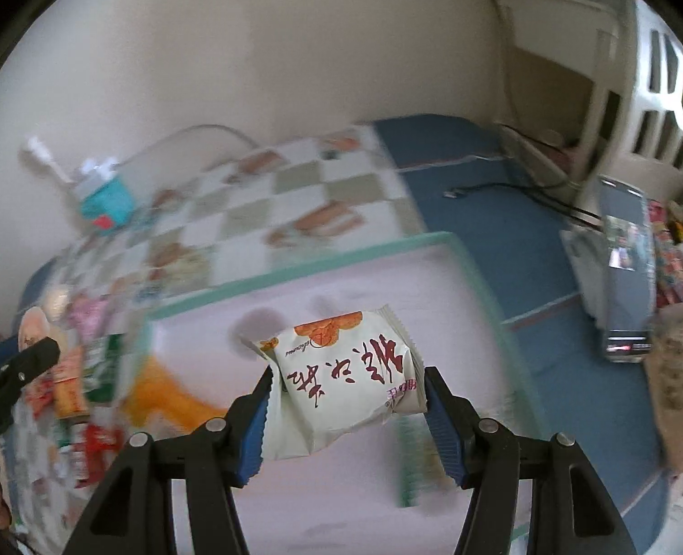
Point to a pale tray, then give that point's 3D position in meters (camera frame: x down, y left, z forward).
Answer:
[434,240], at (-0.031, -0.077, 0.222)

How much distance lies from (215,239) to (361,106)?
321mm

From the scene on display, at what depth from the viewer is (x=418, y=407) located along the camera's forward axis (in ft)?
0.33

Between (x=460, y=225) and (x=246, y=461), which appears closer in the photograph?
(x=246, y=461)

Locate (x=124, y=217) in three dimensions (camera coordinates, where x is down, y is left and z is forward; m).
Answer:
(-0.123, 0.416, 0.409)

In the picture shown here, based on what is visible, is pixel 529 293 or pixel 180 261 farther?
pixel 180 261

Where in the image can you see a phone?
(627, 267)

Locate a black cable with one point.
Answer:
[521, 187]

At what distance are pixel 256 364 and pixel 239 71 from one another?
41.7cm

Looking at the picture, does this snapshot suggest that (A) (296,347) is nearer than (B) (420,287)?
Yes

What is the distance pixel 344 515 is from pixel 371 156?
39.1 centimetres

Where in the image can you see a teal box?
(105, 201)

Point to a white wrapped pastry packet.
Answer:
(343, 383)

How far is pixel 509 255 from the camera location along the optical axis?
23.2 cm

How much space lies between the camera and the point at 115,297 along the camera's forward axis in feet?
0.96

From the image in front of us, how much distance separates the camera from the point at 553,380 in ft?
0.52

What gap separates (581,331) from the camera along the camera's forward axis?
0.17m

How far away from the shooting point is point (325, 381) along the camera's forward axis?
102 millimetres

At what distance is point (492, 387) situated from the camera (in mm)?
164

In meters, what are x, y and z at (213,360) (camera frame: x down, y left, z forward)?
(0.070, 0.110, 0.214)

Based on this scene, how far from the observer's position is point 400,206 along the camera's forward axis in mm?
285

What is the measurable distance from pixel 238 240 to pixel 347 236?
0.12 m
